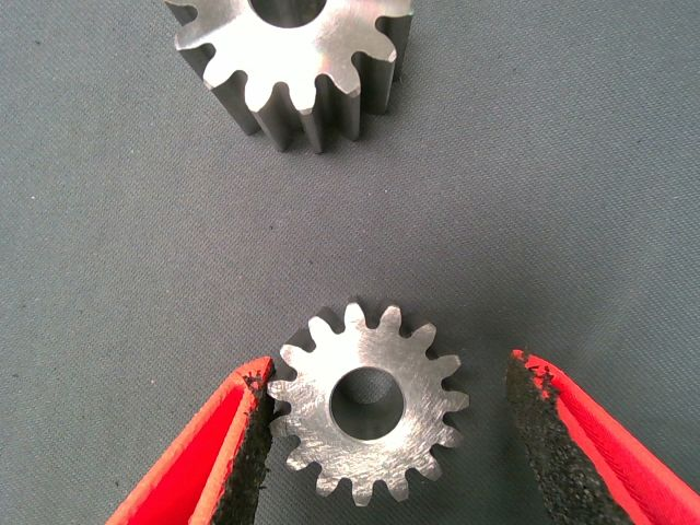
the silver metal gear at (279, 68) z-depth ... 0.076 metres
